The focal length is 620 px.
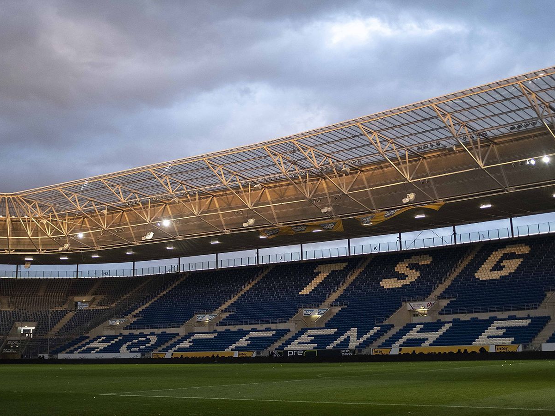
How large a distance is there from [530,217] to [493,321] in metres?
11.9

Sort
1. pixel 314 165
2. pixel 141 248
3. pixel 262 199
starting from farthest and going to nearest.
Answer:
1. pixel 141 248
2. pixel 262 199
3. pixel 314 165

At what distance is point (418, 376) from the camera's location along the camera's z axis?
73.4 ft

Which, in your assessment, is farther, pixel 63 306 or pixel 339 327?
pixel 63 306

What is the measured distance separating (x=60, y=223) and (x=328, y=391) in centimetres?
4168

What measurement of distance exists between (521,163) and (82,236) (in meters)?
37.3

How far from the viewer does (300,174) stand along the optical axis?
42.1 metres

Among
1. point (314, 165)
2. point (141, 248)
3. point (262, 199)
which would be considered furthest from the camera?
point (141, 248)

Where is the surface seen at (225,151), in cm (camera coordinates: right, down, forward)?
(-311, -339, 3668)

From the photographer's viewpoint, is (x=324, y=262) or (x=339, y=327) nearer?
(x=339, y=327)

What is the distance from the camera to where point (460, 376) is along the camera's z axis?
21325 millimetres

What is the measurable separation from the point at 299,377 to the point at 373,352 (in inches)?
775

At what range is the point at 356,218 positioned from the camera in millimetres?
45289

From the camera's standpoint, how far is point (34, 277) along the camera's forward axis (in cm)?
7000

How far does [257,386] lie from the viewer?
19.1 meters

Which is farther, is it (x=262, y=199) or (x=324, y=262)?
(x=324, y=262)

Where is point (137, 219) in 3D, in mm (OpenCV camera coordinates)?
(-11764, 992, 51434)

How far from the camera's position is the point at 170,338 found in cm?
5446

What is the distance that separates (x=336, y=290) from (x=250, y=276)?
36.1 ft

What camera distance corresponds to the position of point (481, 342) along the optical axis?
39.0 m

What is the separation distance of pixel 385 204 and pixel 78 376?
75.0ft

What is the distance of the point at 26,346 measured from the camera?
58.5 m

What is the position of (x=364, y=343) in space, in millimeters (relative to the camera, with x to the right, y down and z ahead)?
(6132, 9575, 43703)
